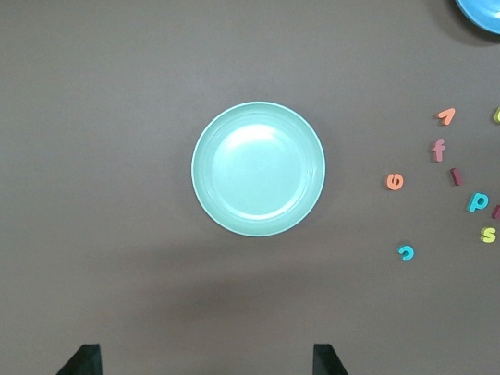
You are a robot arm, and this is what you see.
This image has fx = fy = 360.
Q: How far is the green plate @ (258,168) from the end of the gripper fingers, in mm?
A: 407 mm
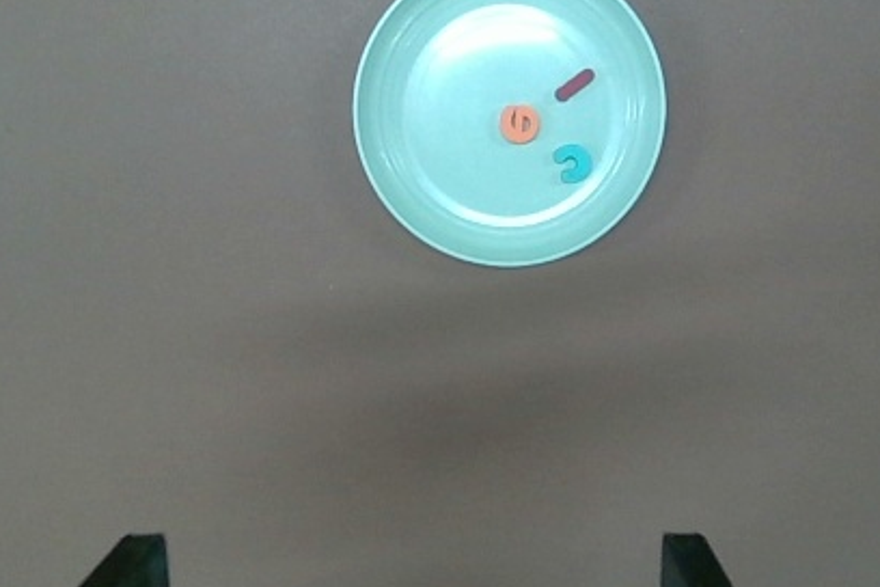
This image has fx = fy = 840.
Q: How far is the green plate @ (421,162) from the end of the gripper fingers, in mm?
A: 403 mm
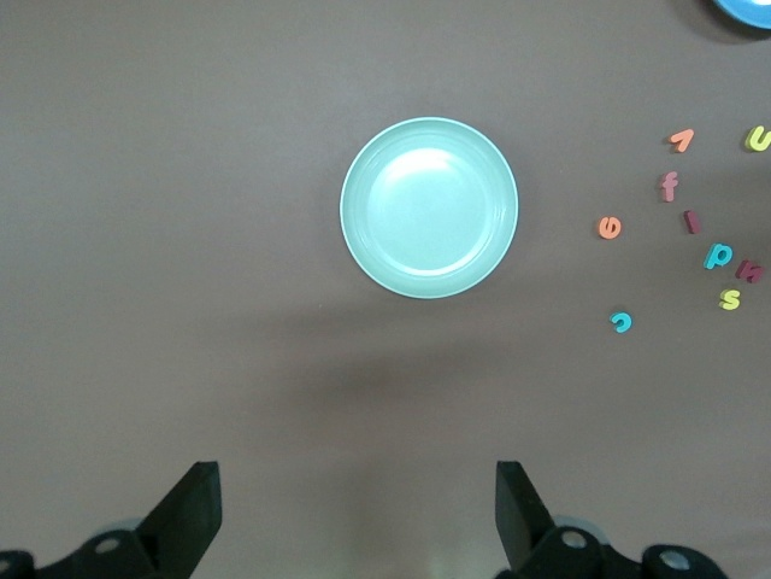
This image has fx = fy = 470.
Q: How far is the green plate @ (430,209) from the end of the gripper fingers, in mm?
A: 407 mm
